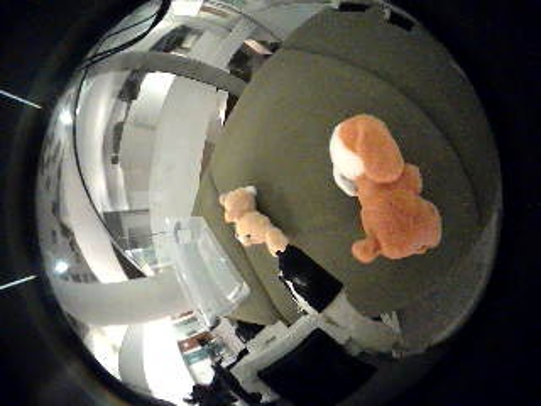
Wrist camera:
(1) Tell me if the point at (281,232) is nearer to the camera than 32 centimetres. (Y/N)
Solution: Y
(2) Distance of the point at (213,220) from the lens? I need it in centimetres. Digits only.
Solution: 53.1
(3) Estimate depth: the point at (259,217). I need it in centimetres. Digits only.
Solution: 25.6
(4) Measure the straight-line distance from the point at (259,217) to the point at (281,232). I need it in centimetres. Digits only.
Solution: 5.3
(5) the depth at the point at (347,266)? I need it in centimetres. Digits only.
Solution: 19.2
(6) What is the true 3D distance from the point at (347,266) to the point at (213,220)? I need it in centimetres. Digits only.
Solution: 51.4
(7) Please report the distance between the lens and the point at (267,104). I need it in centimetres. Digits only.
Solution: 28.8
